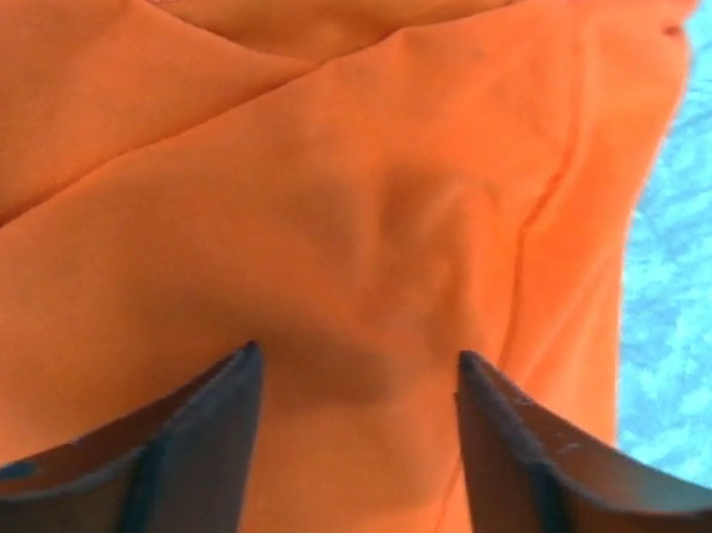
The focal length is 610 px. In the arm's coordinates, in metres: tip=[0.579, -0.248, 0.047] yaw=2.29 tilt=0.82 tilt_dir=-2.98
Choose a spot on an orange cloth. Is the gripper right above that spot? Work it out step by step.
Orange cloth: pixel (346, 138)
Going straight down, the gripper lands at: (333, 347)
Offset right in the image ≈ 0.004 m
Offset up in the image ≈ 0.053 m
Image right, in the arm's axes = (cos(yaw), sin(yaw)) = (cos(2.29), sin(2.29)) = (-0.659, 0.752)
Image up, in the arm's axes = (-sin(yaw), cos(yaw)) = (-0.752, -0.659)
Move = offset right × image right + offset up × image up = 0.004 × (-0.659, 0.752) + 0.053 × (-0.752, -0.659) = (-0.042, -0.032) m
Target = tip + move = (0.579, -0.248) + (-0.042, -0.032) = (0.537, -0.280) m
Length of the move = √((-0.042)² + (-0.032)²) = 0.053 m
Lined up (within 0.02 m)? 0.053 ≥ 0.02, so no
